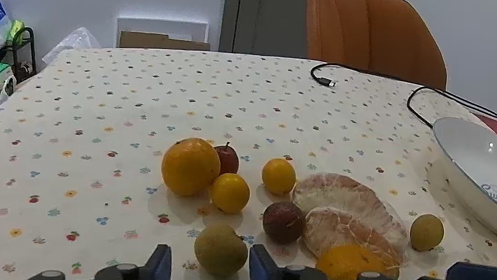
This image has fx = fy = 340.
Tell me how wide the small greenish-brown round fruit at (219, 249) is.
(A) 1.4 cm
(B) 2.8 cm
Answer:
(B) 2.8 cm
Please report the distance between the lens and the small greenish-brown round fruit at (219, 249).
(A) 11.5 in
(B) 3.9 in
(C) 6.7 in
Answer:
(C) 6.7 in
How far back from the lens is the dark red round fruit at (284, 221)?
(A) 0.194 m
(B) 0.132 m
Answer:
(A) 0.194 m
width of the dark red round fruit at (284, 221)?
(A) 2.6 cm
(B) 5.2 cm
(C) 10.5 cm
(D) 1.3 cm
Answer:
(A) 2.6 cm
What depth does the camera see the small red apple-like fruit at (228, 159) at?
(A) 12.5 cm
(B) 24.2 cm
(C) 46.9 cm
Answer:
(B) 24.2 cm
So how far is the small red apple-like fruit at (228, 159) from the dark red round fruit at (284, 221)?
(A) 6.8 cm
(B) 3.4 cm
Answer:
(A) 6.8 cm
